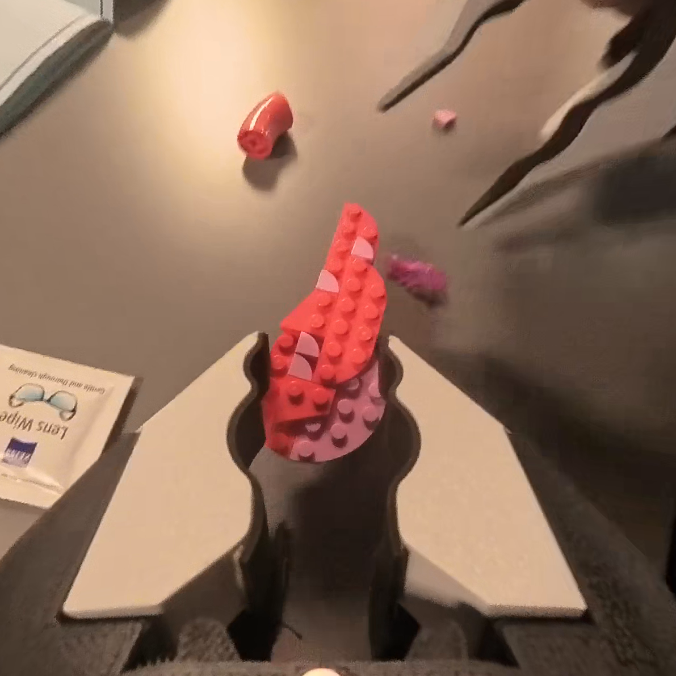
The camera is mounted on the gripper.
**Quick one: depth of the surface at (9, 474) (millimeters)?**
147 mm.

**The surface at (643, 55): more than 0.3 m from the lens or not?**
No.

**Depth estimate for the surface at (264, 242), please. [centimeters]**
19.9 cm.

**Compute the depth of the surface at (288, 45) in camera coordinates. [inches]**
9.9 in.

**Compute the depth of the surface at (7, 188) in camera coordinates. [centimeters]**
20.0 cm.

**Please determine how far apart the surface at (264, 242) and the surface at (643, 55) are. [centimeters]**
14.1 cm.

